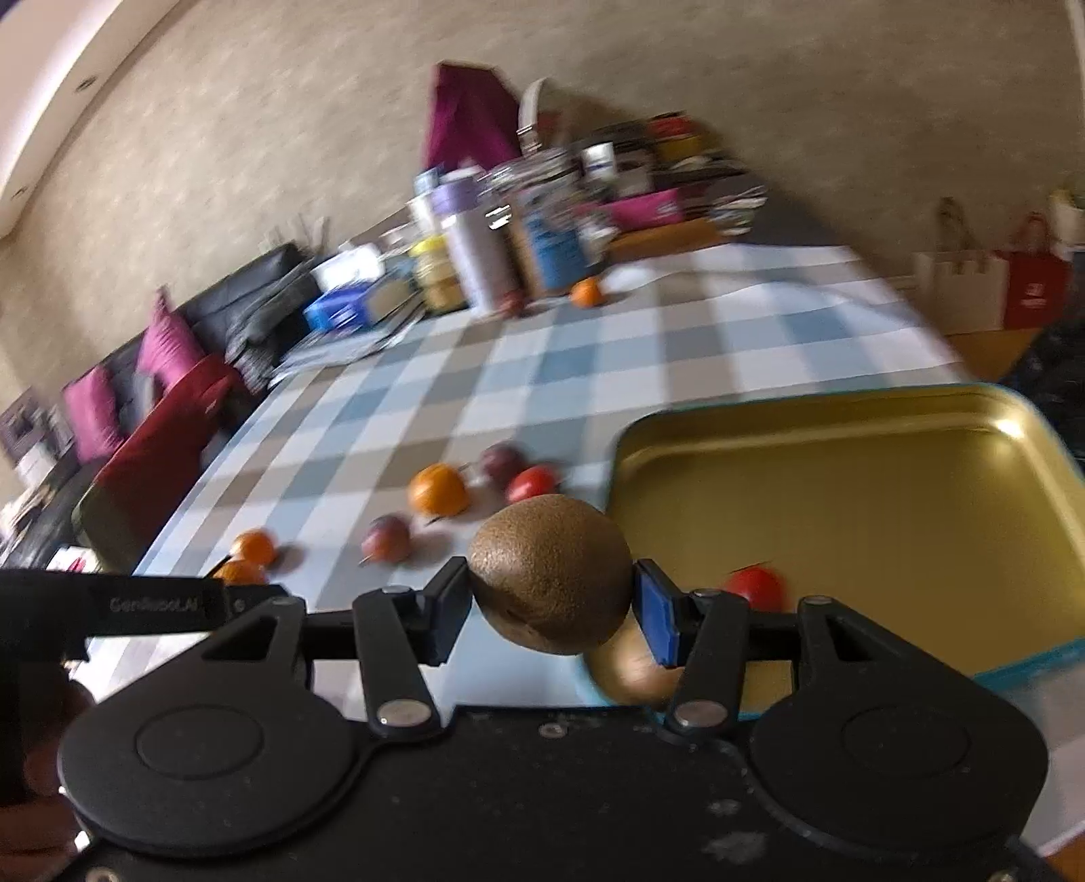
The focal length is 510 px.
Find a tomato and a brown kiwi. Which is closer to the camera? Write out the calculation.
Tomato: pixel (759, 583), depth: about 22.5 cm
Brown kiwi: pixel (551, 564), depth: about 12.2 cm
Comparison: 12.2 < 22.5
Answer: brown kiwi
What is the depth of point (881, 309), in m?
0.428
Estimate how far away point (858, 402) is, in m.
0.305
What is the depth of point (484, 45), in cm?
129.7
